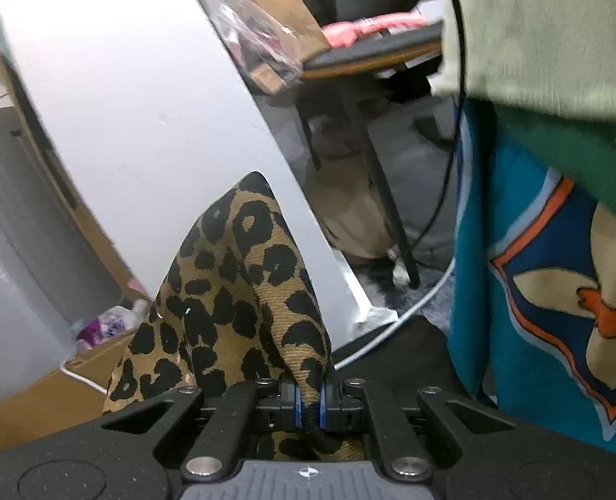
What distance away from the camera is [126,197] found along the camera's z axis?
37.9cm

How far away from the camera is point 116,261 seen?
745mm

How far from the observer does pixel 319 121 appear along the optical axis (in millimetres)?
845

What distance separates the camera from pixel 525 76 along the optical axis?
110 millimetres

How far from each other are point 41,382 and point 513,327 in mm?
735

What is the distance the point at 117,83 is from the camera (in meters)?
0.331

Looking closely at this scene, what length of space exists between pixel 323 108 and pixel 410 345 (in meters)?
0.642

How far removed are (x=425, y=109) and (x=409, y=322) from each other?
0.351 metres

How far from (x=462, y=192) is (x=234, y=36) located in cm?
35.5

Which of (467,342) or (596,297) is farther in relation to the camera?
(467,342)

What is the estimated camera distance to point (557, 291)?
154 millimetres

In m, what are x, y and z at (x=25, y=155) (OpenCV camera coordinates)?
(-0.709, -0.258, 0.649)

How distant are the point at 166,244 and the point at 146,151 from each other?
0.115 meters

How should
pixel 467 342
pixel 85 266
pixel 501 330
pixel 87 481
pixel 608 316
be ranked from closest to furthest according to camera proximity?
pixel 87 481 → pixel 608 316 → pixel 501 330 → pixel 467 342 → pixel 85 266

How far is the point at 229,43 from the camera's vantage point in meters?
0.386

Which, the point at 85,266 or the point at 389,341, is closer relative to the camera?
the point at 389,341

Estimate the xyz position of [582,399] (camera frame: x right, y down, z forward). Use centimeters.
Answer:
(18.5, 9.5, 16.5)

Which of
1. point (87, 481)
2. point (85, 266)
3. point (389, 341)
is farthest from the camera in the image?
point (85, 266)

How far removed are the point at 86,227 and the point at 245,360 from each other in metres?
0.734

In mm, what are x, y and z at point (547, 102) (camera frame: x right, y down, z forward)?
(92, -60, 105)

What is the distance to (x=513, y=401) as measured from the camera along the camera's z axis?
0.736ft

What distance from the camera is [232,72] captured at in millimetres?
349

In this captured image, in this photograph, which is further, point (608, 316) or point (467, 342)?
point (467, 342)
